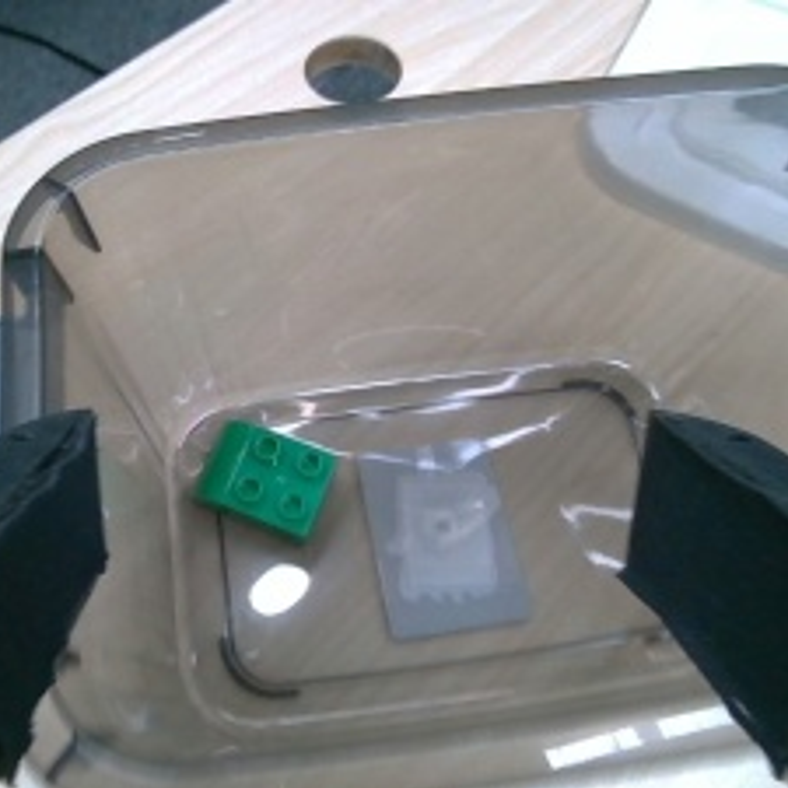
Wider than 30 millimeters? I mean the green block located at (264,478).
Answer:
yes
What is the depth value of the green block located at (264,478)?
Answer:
272 millimeters, roughly.
